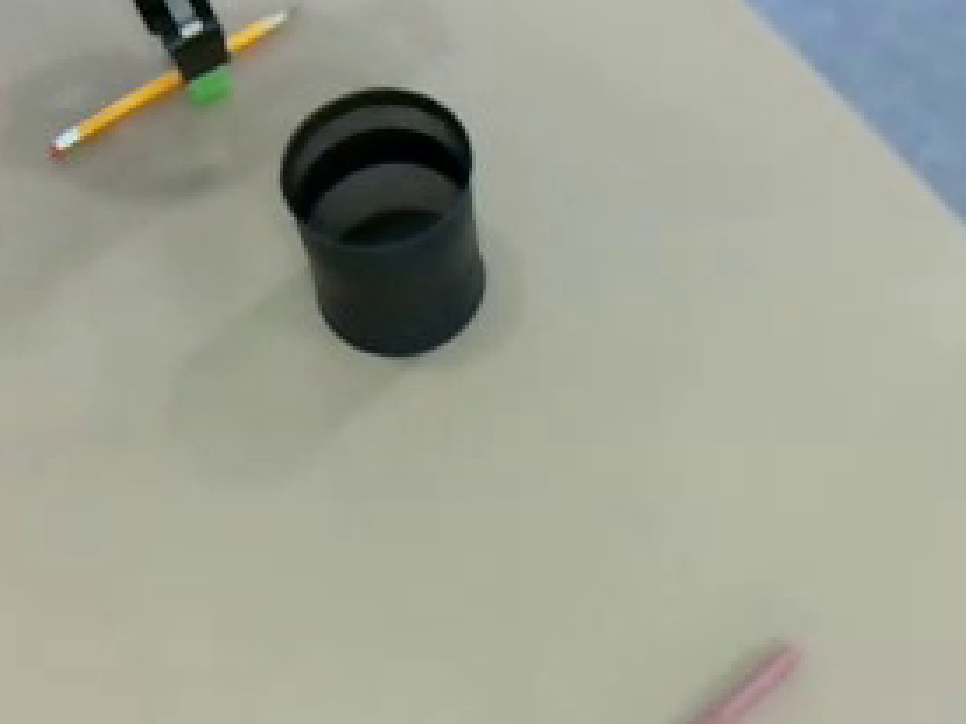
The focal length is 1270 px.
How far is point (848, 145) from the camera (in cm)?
61.9
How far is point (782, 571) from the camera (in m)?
0.541
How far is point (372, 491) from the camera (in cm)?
57.3
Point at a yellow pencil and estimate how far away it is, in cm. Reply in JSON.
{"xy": [264, 26], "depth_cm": 67.4}
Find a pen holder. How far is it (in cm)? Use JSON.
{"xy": [379, 162], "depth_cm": 57.3}
